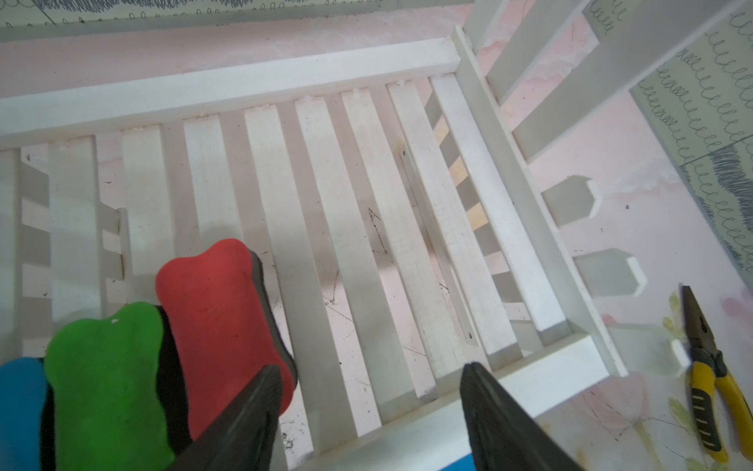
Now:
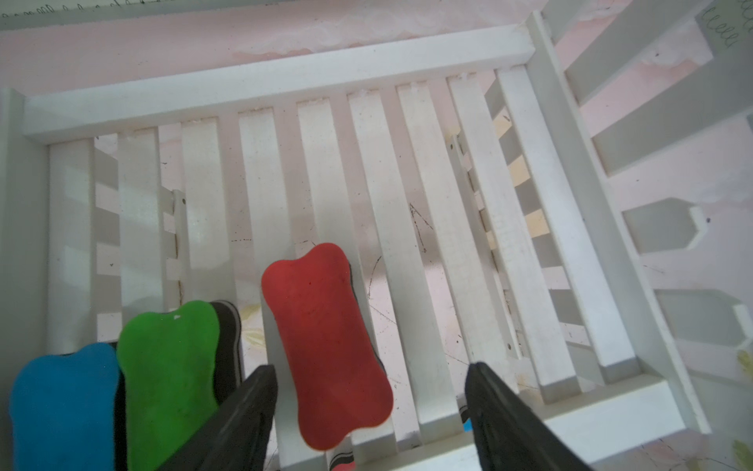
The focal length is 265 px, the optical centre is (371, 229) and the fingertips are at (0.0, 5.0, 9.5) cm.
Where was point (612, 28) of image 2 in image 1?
[516, 34]
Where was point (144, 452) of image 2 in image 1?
[76, 468]
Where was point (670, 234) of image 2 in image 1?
[577, 205]
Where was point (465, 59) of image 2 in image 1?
[401, 67]
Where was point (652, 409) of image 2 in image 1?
[581, 361]
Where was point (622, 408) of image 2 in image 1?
[556, 363]
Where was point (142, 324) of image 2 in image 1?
[75, 331]
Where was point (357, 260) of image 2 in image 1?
[309, 262]
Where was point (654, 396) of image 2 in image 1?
[582, 349]
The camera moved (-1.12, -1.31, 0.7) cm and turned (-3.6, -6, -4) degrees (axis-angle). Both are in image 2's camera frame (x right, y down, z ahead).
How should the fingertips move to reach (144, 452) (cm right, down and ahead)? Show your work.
In image 1: (76, 468)
Lens distortion: small
Corrected for the turn = (76, 468) rotated by (3.6, 6, 4) degrees = (131, 401)
Shift in y = 401 - 452 = -51 px
Pixels from centre = 401 - 229 = 172 px
Depth = (focal length * move down - pixels from centre * move ahead) / shift = (265 * (-1.31) - 172 * 0.7) / (-51) = (-347.15 - 120.4) / (-51) = -467.55 / (-51) = 9.2 cm
Right of the camera: about -7.9 cm
Down from the camera: about 7.3 cm
From the fingertips = (right, down, depth) - fingertips = (-7.9, 7.3, 9.2) - (0.0, 5.0, 9.5) = (-7.9, 2.3, -0.3) cm
Would closing now pinch that exact spot? no
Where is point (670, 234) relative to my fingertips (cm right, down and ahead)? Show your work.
In image 1: (577, 205)
Lens distortion: small
Corrected for the turn = (577, 205) rotated by (3.6, 6, 4) degrees = (629, 202)
Shift in x = 629 - 670 = -41 px
Pixels from centre = 629 - 371 = 258 px
Depth = (focal length * move right - pixels from centre * move ahead) / shift = (265 * (-1.12) - 258 * 0.7) / (-41) = (-296.8 - 180.6) / (-41) = -477.4 / (-41) = 11.6 cm
Right of the camera = (x - centre x) * depth / focal length = (670 - 371) * 11.6 / 265 = 13.1 cm
Down from the camera = (y - centre y) * depth / focal length = (234 - 229) * 11.6 / 265 = 0.2 cm
From the fingertips = (right, down, depth) - fingertips = (13.1, 0.2, 11.6) - (0.0, 5.0, 9.5) = (13.1, -4.8, 2.1) cm
Would closing now pinch that exact spot? no
